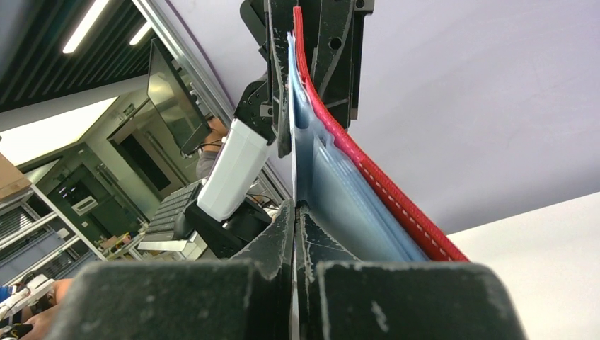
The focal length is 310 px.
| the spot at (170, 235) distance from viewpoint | 0.67 m |
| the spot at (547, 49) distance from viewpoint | 0.51 m |
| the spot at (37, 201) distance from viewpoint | 2.92 m |
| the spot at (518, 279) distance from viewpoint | 0.50 m |
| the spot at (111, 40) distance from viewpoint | 3.45 m |
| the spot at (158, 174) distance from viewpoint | 5.30 m |
